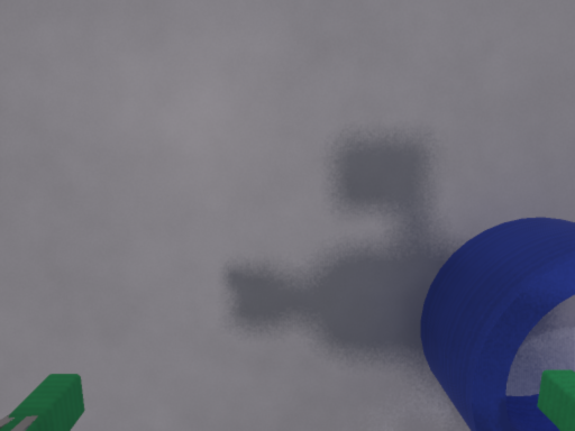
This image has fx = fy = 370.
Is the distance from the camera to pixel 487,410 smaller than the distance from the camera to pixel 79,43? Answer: yes
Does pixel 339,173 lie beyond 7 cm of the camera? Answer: yes
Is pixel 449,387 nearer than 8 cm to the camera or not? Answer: no
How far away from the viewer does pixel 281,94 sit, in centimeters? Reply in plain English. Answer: Pixel 281,94 is at a depth of 15.4 cm.
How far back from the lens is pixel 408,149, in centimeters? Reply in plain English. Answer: The camera depth at pixel 408,149 is 15.8 cm.
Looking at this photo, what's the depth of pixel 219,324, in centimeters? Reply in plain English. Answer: The distance from the camera to pixel 219,324 is 17.1 cm.
